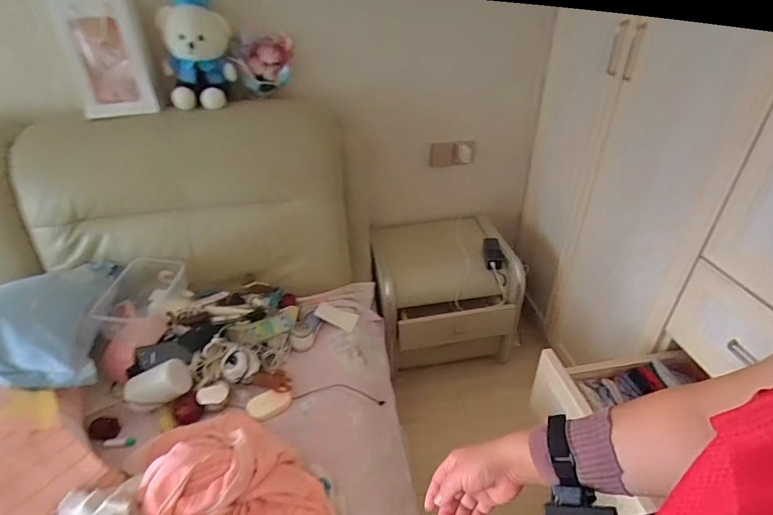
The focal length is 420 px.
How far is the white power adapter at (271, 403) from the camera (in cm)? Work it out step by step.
Edge pixels: (247, 413), (291, 392)
Actual span ≈ 11.8 cm
Span in the image = √((291 - 247)² + (413 - 392)²) = 49 px
Distance from the camera = focal length · actual span / span in the image = 420 · 11.8 / 49 = 101.1 cm
